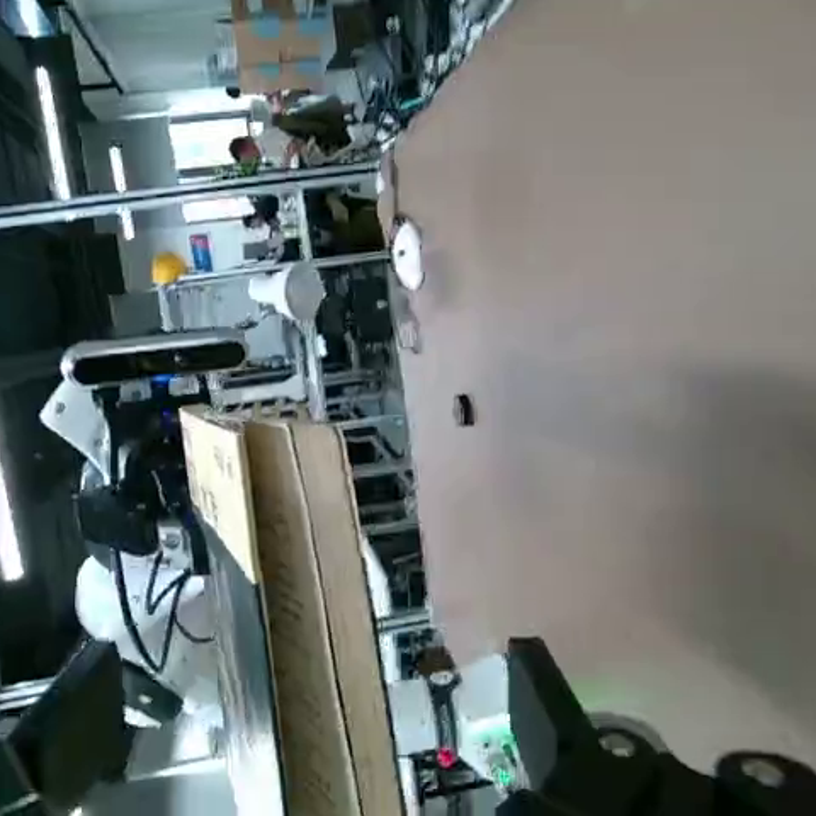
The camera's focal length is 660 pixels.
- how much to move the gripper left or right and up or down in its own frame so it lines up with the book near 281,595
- left: 1.9 centimeters, down: 2.2 centimeters
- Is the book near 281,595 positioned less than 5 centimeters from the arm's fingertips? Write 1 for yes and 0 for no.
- 0
